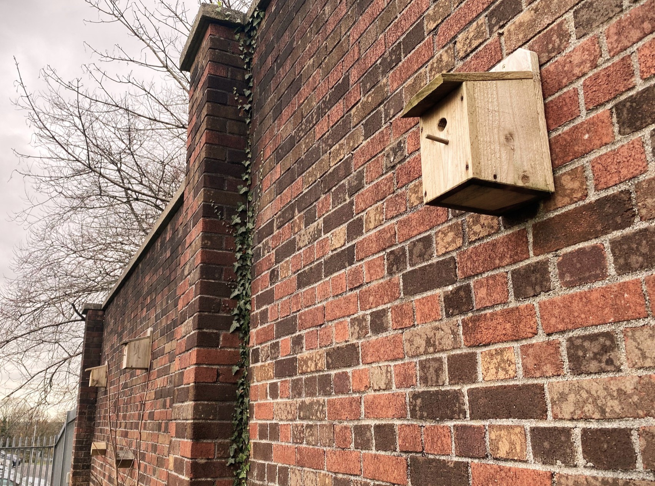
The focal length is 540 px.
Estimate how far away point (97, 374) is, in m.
7.195
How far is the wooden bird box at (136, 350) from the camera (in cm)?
472.7
